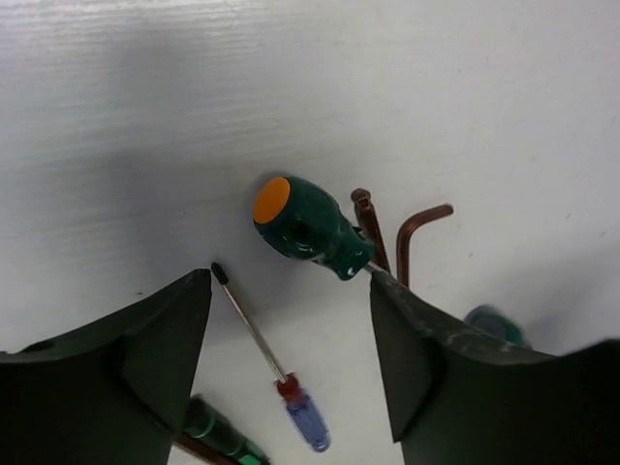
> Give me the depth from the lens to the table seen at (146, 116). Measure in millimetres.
145 millimetres
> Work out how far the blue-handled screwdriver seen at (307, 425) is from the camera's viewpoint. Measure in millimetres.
252 millimetres
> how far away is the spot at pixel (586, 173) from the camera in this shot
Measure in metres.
0.249 metres
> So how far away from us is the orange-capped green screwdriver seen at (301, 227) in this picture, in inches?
6.3 inches
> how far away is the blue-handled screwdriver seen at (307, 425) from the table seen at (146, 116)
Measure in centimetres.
21.2 centimetres
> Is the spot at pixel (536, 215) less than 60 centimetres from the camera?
yes
